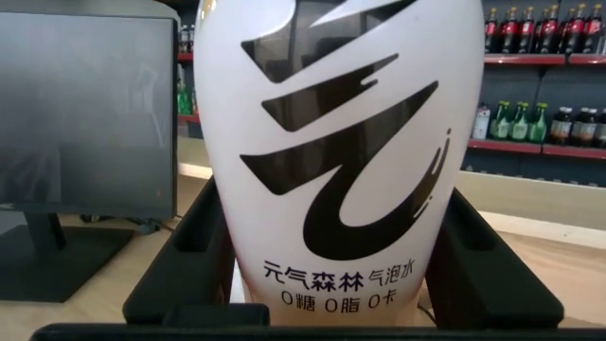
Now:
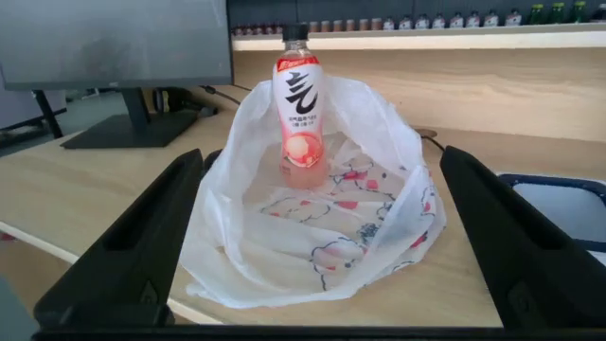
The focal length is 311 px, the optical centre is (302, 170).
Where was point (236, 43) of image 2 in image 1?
[183, 166]
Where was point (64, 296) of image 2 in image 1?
on the gripper
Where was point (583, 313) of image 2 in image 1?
on the gripper
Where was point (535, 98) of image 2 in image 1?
[581, 270]
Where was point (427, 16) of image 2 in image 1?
hidden
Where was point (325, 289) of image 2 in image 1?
out of view
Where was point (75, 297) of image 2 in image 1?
on the gripper
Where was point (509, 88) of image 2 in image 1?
[545, 253]
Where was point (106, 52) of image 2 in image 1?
[2, 163]
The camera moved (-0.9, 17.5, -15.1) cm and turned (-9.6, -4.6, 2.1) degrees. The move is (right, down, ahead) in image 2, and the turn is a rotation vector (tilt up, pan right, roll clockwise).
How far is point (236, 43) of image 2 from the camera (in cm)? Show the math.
Same point in image 1: (183, 166)
Lens distortion: small
Without the rotation = (183, 166) rotated by (9.6, 4.6, -2.1) degrees = (208, 118)
Disparity in y = 118 - 43 = 75 px
Pixels from centre = 118 - 170 = -52 px
Depth = (focal length * move down - pixels from centre * move ahead) / disparity = (311 * 17.5 - (-52) * (-15.1)) / 75 = (5442.5 - 785.2) / 75 = 4657.3 / 75 = 62.1 cm
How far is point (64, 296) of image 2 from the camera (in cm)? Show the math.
Same point in image 1: it moves with the camera, so can't triangulate
Depth ~ 6.3 cm
